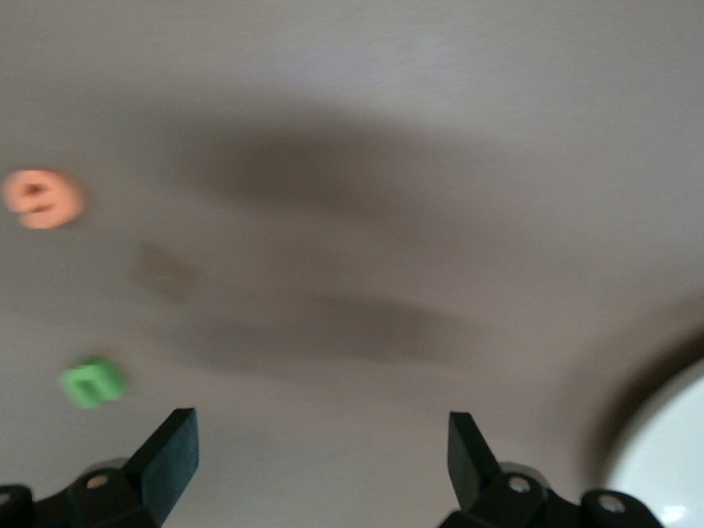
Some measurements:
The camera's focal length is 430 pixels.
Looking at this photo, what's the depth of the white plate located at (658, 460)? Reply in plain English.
23.2 cm, roughly.
